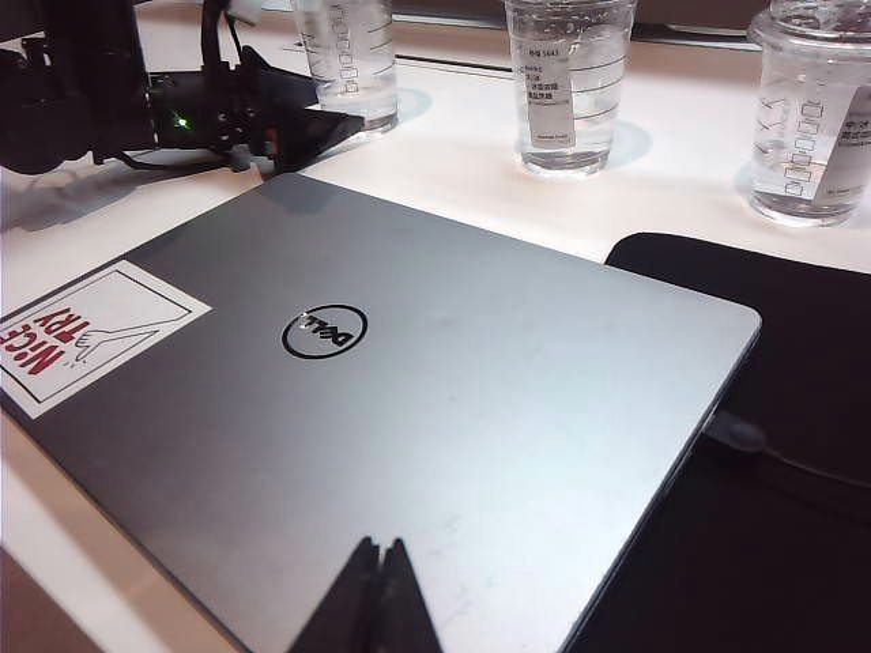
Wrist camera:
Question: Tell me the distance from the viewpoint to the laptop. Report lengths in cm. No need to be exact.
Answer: The distance from the camera to the laptop comes out to 27 centimetres.

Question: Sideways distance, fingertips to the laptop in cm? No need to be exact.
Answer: The TCP must translate sideways to align with the laptop, by 5 centimetres to the left.

